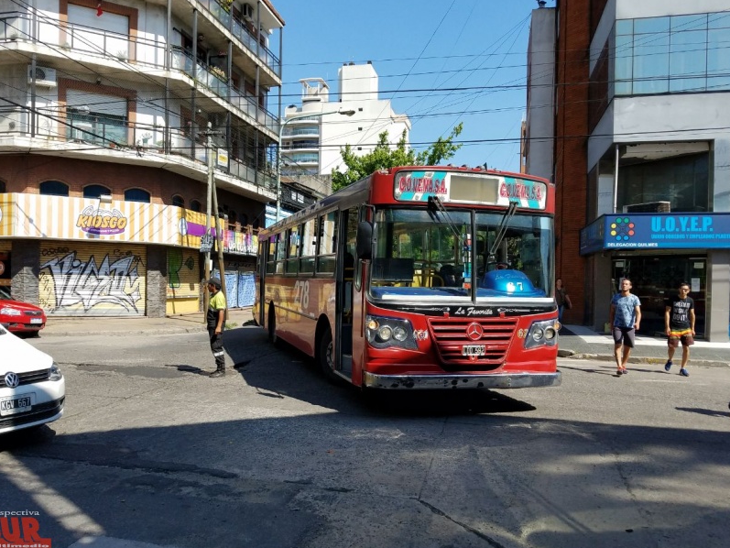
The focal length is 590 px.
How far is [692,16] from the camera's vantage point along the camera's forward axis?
1769 cm

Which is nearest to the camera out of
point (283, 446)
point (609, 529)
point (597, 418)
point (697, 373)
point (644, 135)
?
point (609, 529)

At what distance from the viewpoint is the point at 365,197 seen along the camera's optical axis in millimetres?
7399

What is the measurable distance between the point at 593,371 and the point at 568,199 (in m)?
13.5

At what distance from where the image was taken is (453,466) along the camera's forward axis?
5364 millimetres

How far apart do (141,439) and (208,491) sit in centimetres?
192

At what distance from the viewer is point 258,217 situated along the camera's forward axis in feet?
112

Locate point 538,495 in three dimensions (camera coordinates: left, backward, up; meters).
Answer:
(-1.37, -4.68, -1.75)

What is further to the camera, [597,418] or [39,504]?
[597,418]

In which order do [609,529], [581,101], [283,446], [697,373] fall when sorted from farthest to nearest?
[581,101] > [697,373] > [283,446] > [609,529]

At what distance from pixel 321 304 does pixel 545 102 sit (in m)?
26.8

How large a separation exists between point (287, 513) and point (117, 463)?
6.99ft

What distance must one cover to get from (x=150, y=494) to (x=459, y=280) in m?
4.17

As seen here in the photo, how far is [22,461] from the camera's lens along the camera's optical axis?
5.54 m

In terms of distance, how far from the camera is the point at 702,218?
17.4 metres

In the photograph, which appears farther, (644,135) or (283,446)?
(644,135)

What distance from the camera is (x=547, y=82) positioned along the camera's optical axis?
30.3 m

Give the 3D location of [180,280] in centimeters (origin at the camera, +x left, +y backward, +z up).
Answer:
(822, -2600, -31)

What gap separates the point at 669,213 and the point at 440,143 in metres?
12.2

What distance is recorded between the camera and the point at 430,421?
23.3 ft

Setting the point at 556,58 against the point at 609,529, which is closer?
the point at 609,529

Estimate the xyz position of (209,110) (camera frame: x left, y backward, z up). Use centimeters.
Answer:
(735, -2746, 771)

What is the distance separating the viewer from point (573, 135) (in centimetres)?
2369
